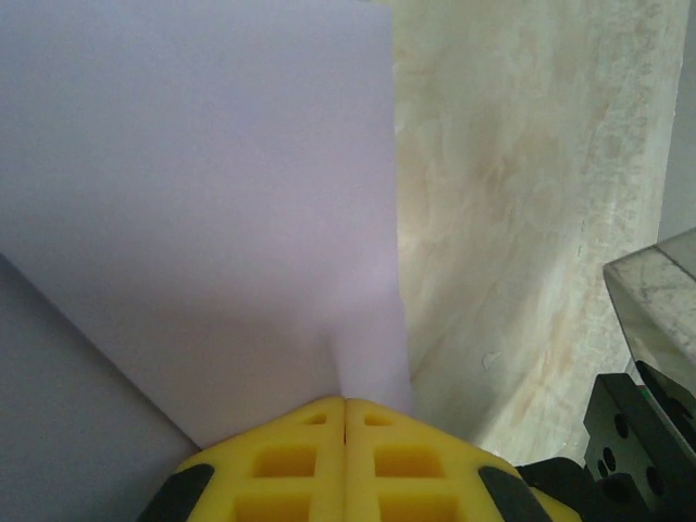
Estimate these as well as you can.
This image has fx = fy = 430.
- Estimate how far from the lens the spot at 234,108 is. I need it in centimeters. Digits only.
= 6.7
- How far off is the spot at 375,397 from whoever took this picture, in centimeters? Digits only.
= 10.9
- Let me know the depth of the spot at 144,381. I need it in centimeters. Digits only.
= 6.3
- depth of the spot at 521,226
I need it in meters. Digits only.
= 0.165
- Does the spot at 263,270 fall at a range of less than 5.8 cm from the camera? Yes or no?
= no
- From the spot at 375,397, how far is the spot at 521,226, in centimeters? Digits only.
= 9.6
